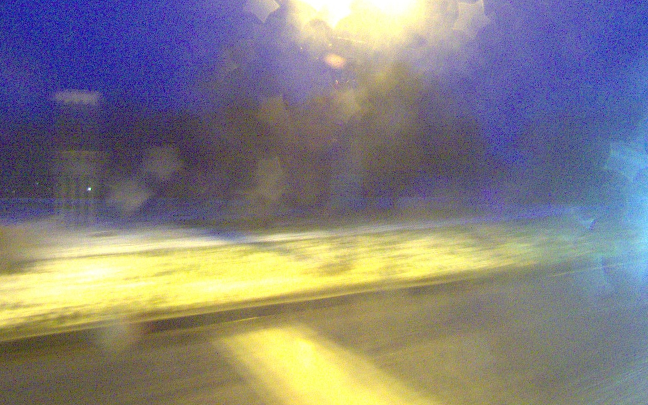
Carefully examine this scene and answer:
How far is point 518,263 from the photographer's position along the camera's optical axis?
8267 mm

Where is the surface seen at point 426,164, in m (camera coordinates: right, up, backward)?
(6.99, 2.46, -29.82)

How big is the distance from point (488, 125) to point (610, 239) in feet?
60.2

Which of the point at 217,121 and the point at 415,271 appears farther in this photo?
the point at 217,121

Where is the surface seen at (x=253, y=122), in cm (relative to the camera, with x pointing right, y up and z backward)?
(-294, 318, -1811)

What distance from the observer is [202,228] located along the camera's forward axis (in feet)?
50.9

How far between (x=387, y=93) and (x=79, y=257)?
695 inches

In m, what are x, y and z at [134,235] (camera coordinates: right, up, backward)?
(-5.14, -0.85, -12.07)

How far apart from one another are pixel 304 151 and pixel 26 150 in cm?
1959

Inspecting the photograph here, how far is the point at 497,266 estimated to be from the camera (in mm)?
7810

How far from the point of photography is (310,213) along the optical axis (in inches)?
868

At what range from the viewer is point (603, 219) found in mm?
20511

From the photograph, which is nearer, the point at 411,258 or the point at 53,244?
the point at 411,258

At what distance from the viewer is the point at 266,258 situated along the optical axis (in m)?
8.59

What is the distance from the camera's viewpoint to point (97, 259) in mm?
8142

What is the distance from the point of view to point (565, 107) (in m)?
38.4

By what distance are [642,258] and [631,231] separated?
6.14 meters

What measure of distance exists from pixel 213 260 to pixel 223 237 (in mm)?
4820

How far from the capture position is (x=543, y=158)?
4236 centimetres

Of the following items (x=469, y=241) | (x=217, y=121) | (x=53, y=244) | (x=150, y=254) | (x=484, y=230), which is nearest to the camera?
(x=150, y=254)

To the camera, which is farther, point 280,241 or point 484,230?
point 484,230

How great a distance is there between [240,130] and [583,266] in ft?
43.3

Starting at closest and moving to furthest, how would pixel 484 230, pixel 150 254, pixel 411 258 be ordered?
pixel 411 258 < pixel 150 254 < pixel 484 230
